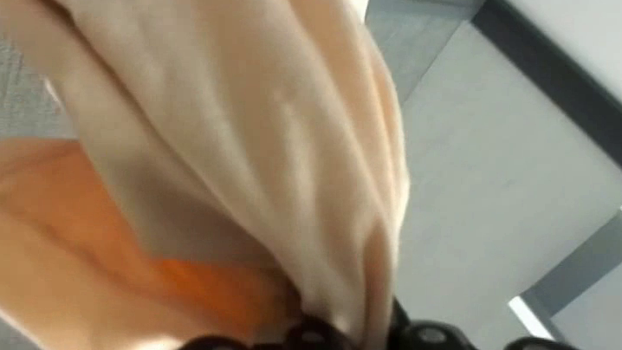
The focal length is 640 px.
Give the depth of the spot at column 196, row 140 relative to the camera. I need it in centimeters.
About 13.7 centimeters.
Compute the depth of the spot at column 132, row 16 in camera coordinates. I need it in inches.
5.4 inches or so.
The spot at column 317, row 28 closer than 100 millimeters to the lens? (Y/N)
N
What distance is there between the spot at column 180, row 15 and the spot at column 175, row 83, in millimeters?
My estimate is 15 millimeters.
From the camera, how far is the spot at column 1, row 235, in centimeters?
Depth: 14.9 centimeters.
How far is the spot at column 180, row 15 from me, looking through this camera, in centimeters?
The depth is 13.7 centimeters.
